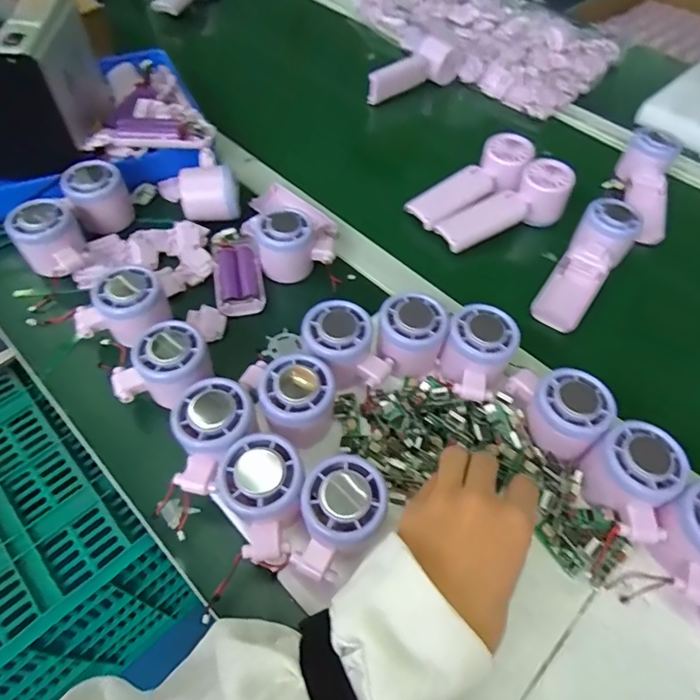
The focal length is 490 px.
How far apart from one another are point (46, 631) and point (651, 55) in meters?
1.232

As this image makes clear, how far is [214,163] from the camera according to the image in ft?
1.732

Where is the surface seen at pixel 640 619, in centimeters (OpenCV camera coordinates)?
(19.4, 18.0, 32.9)

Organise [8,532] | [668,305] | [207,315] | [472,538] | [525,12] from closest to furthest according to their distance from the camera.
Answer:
[472,538] → [207,315] → [8,532] → [668,305] → [525,12]

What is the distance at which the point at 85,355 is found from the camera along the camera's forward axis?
44.1cm

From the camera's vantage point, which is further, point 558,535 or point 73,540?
point 73,540

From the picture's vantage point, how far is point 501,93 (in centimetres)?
72.4

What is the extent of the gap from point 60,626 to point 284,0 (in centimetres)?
128.8

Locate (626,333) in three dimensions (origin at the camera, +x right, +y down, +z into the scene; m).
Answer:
(0.444, -0.027, 0.790)

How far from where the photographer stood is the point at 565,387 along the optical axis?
0.367 meters

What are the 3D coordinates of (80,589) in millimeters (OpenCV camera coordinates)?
(-344, 306, 628)

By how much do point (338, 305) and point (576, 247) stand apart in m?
0.283

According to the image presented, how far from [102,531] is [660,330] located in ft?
2.877

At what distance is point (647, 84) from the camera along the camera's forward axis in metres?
0.773

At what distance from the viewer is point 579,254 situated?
0.514m

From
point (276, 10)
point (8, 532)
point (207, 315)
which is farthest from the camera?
point (276, 10)

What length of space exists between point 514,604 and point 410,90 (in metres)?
0.683

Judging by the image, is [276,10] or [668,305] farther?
[276,10]

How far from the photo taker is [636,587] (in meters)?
0.339

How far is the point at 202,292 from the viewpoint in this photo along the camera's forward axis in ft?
1.599

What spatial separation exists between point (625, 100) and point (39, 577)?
1062mm

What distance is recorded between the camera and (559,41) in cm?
75.9

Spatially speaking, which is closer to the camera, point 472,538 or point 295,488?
point 472,538
